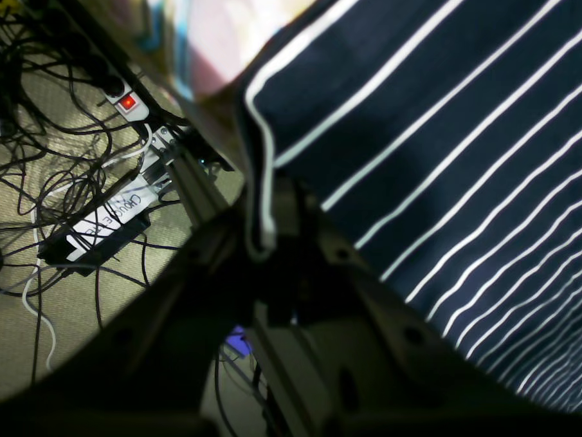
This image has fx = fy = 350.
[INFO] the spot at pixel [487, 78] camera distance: 16.0 cm
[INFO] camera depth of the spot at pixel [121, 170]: 87.0 cm
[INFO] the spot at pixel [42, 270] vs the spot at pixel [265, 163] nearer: the spot at pixel [265, 163]
